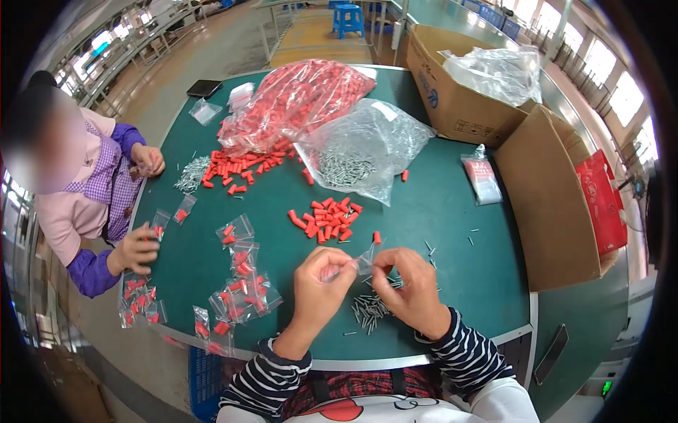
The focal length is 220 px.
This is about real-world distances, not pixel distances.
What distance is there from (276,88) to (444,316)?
1.788ft

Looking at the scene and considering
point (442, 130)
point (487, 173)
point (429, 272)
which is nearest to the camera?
point (429, 272)

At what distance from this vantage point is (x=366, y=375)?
311 mm

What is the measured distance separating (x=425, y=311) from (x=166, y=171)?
2.103 feet

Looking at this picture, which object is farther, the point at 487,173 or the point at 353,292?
the point at 487,173

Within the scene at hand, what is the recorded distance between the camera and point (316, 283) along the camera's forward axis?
0.830 ft

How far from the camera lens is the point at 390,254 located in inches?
10.04

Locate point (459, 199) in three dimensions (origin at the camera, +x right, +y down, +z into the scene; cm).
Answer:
(25.8, -3.3, 39.1)

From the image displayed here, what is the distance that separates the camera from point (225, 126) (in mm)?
361

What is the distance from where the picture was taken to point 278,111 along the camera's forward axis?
0.423 m

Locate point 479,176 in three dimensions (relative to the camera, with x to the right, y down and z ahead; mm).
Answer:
(314, -85, 382)

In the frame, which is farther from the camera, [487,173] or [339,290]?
[487,173]

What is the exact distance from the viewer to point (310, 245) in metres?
0.367

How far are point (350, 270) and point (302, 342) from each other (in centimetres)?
11.7

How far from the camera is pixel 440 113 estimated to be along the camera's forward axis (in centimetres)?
40.3

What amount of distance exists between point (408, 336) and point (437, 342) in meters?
0.076

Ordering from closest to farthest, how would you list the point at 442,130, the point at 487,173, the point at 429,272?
the point at 429,272
the point at 487,173
the point at 442,130

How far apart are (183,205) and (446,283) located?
0.558m

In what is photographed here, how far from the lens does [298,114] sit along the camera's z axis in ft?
1.375

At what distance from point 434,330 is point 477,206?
28.2 cm

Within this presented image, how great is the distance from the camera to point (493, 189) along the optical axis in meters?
0.377

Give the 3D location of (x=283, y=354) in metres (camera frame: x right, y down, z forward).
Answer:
(-0.067, 0.190, 0.246)
